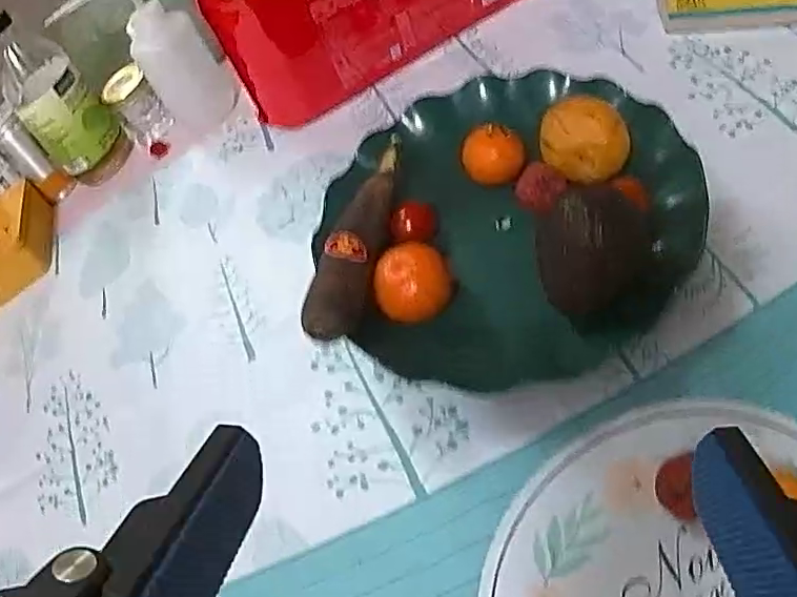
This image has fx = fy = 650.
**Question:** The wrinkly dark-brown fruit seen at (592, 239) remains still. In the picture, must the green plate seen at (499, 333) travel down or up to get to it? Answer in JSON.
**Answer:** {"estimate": "up"}

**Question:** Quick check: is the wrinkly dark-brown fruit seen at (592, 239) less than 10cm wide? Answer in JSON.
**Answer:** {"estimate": true}

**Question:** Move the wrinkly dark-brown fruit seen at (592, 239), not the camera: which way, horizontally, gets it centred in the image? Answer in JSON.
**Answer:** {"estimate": "left"}

